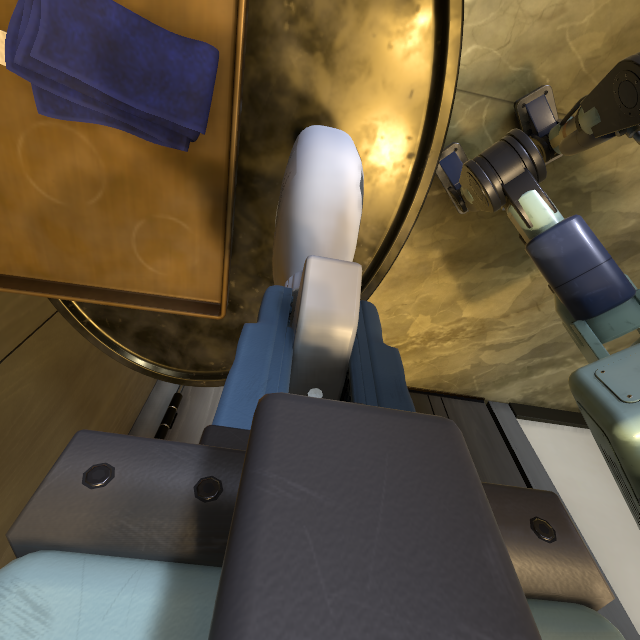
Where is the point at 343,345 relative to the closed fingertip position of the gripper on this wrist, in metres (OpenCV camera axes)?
(0.009, 0.007, -0.040)

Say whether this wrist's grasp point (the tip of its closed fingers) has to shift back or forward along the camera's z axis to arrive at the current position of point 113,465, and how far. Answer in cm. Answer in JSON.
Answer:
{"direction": "back", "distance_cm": 9.4}

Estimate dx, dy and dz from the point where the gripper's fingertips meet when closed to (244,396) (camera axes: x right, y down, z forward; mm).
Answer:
(-17, 19, -63)

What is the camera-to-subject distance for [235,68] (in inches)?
11.68

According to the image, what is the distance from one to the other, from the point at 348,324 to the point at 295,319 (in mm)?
20

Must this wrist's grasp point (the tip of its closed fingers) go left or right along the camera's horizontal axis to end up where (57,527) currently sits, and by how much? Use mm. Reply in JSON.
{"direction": "left", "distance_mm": 36}

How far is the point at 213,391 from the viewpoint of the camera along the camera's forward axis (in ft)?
3.623

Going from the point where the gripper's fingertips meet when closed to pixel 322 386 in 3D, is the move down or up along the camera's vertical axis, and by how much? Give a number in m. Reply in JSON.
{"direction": "down", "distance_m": 0.021}

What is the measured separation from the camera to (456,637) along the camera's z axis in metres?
0.034

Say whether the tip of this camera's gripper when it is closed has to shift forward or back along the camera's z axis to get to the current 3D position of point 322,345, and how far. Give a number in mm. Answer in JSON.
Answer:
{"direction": "back", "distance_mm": 40}

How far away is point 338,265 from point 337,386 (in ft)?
0.129

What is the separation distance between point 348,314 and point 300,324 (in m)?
0.015

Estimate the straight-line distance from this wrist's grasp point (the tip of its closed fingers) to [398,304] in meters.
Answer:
0.976

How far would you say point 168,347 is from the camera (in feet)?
1.572

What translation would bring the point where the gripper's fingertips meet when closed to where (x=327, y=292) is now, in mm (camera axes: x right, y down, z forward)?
(4, -9, -40)

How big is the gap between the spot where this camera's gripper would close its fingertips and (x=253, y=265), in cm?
27.6

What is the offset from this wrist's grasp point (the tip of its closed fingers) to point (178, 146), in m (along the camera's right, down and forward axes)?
(-0.121, -0.151, 0.170)

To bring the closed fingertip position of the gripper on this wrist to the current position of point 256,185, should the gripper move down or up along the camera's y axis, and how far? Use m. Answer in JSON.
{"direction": "up", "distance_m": 0.132}

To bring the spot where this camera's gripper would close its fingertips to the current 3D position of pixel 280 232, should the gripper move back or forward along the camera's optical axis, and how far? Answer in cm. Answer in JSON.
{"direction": "forward", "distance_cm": 5.4}

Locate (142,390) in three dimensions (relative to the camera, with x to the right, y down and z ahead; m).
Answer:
(-0.461, 0.183, 0.986)
